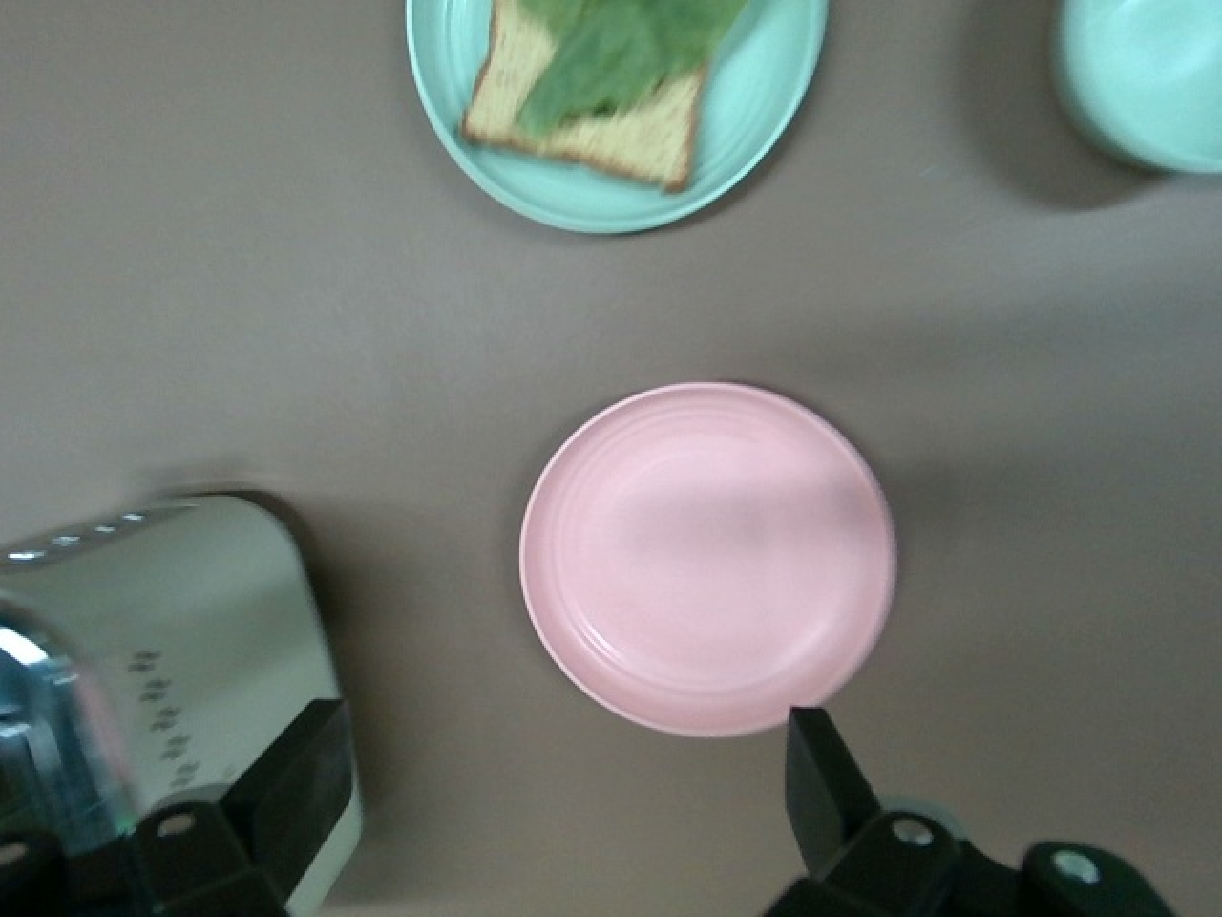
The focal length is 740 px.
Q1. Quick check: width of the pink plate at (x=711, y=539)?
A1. approximately 204mm

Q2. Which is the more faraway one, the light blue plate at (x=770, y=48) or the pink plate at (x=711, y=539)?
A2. the pink plate

